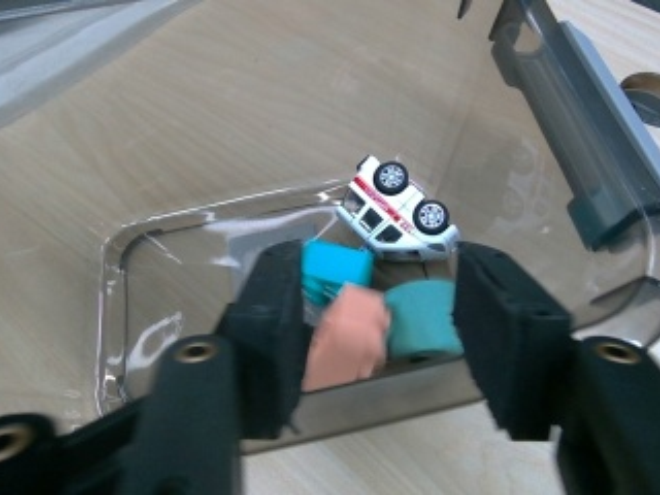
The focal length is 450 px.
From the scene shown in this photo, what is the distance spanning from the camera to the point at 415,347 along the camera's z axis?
0.627 ft

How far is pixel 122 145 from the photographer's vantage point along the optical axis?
0.298 meters

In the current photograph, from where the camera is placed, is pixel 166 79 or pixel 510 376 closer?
pixel 510 376

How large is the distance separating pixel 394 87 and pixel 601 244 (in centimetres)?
21.2

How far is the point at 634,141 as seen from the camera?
5.10 inches

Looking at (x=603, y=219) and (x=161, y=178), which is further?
(x=161, y=178)

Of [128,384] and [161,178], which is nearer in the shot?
[128,384]

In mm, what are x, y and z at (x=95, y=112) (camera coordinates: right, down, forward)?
(-161, -93, 312)

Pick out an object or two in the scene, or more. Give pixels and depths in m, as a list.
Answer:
- blue block (339, 267): 0.216 m
- teal block (421, 318): 0.195 m
- pink block (349, 335): 0.188 m
- toy car (397, 211): 0.218 m

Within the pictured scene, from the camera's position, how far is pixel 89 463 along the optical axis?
6.3cm

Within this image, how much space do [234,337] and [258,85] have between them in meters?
0.275

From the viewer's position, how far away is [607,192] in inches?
5.03

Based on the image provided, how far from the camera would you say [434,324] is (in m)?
0.193

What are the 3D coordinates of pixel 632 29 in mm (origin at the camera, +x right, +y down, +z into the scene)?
(226, -162, 326)

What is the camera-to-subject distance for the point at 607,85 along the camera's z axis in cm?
15.6

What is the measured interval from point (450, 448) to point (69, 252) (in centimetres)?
23.7

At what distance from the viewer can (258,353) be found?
0.245 ft

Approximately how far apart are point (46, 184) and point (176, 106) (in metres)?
0.097
